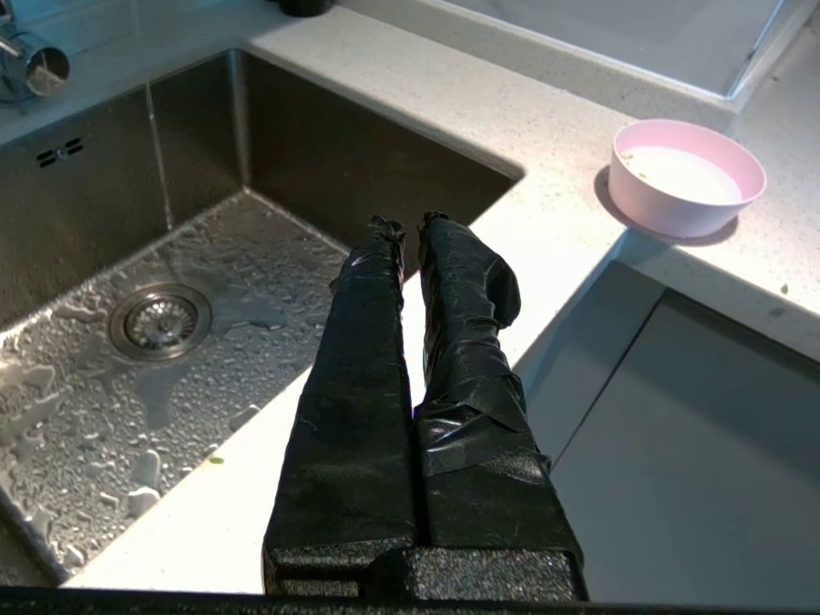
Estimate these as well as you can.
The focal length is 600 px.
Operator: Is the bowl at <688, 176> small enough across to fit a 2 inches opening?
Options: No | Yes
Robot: No
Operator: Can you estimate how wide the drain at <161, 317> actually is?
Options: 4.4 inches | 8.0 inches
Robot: 4.4 inches
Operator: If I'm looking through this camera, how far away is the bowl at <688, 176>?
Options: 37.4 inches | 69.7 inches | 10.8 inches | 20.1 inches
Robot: 20.1 inches
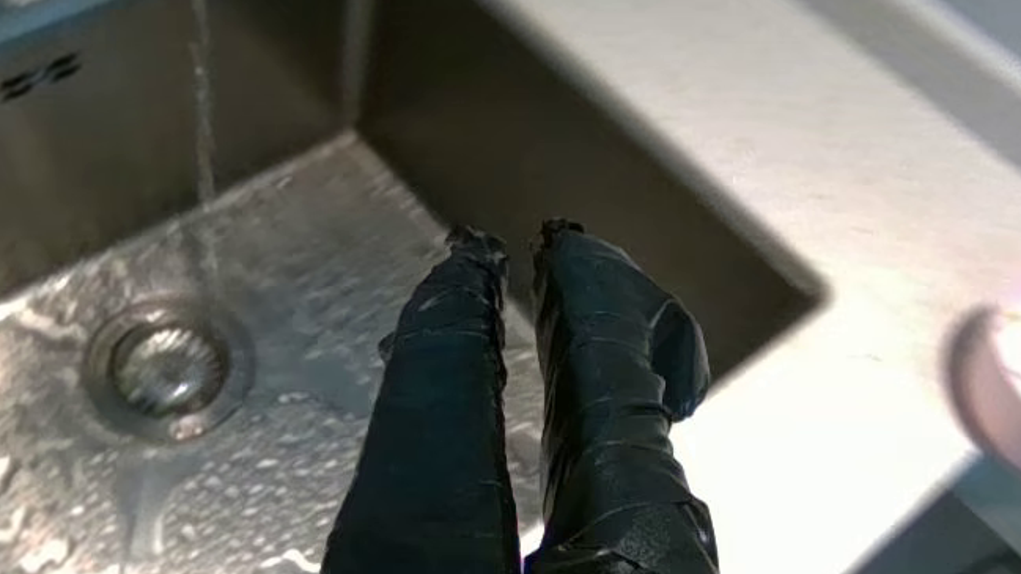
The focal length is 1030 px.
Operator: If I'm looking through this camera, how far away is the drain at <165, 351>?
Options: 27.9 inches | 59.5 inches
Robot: 27.9 inches
